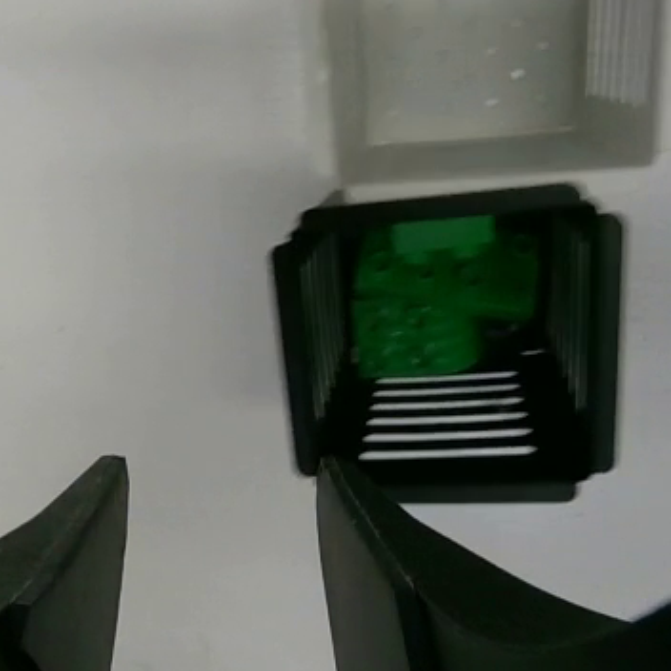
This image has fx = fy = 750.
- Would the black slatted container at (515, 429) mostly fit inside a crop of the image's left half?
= no
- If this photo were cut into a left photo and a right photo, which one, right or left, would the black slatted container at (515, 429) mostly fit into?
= right
